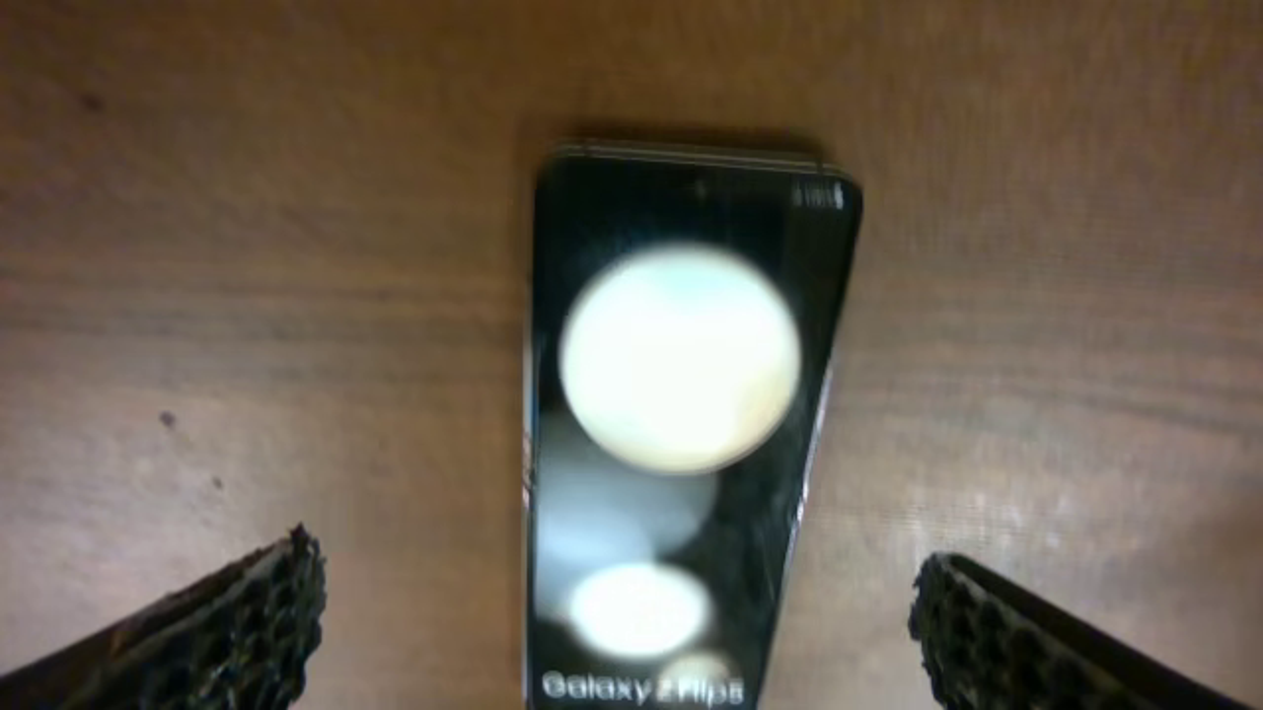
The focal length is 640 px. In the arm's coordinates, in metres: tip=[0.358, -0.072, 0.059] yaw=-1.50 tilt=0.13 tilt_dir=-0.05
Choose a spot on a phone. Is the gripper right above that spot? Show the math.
Phone: at (695, 247)
Going straight down, the gripper lands at: (625, 412)
Gap right in the picture ≈ 0.015 m
Gap up in the picture ≈ 0.039 m
Picture right, in the arm's axes = (cos(yaw), sin(yaw)) = (cos(-1.50), sin(-1.50)) = (0.071, -0.997)
Picture up, in the arm's axes = (-sin(yaw), cos(yaw)) = (0.997, 0.071)
Move = gap right · picture right + gap up · picture up = 0.015 · (0.071, -0.997) + 0.039 · (0.997, 0.071) = (0.040, -0.012) m
New position = tip + move = (0.358, -0.072) + (0.040, -0.012) = (0.398, -0.084) m
Distance to move = √(0.040² + (-0.012)²) = 0.042 m
Lined up (within 0.02 m)? 0.042 ≥ 0.02, so no
